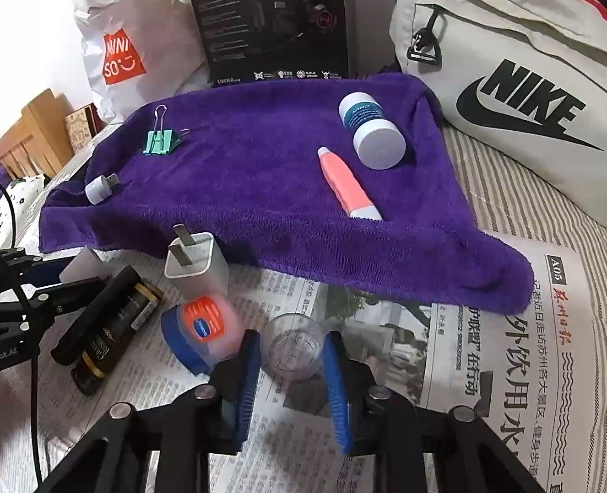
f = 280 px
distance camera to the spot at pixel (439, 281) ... 12.2 cm.
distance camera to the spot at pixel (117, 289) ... 14.2 cm.
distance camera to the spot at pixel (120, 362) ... 12.5 cm.
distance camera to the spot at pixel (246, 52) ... 32.5 cm.
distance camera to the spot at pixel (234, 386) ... 7.9 cm.
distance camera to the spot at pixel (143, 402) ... 11.0 cm.
